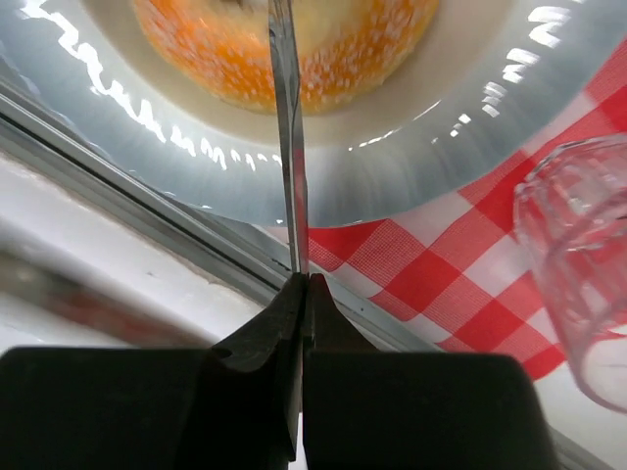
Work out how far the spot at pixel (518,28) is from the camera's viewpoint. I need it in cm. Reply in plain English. The camera is 12.0 centimetres from the spot at pixel (518,28).
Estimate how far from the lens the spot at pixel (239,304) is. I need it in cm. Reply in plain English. Depth: 24.2 centimetres.
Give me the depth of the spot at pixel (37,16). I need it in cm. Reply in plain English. I'd estimate 12.2 centimetres.
